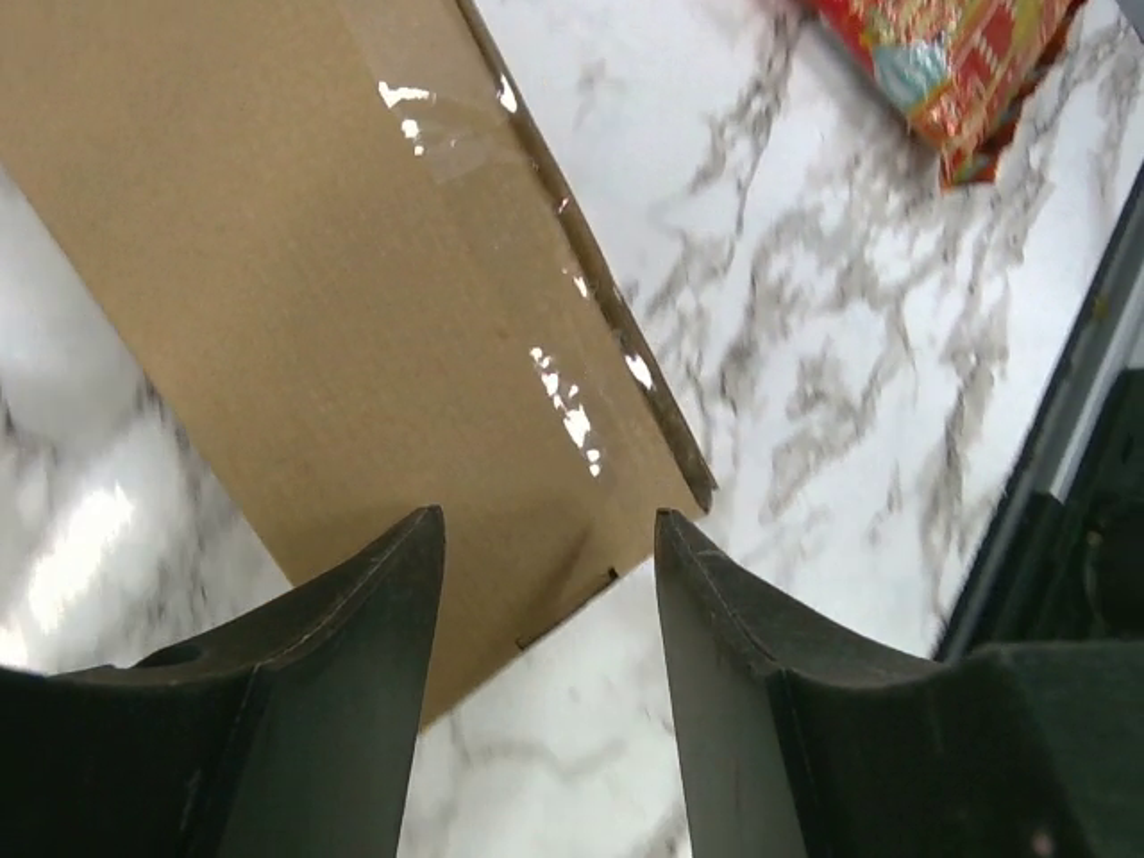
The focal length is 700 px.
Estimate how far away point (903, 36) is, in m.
0.246
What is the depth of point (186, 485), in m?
0.178
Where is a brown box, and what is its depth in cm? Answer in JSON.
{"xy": [358, 269], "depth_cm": 14.3}
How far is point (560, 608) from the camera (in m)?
0.164
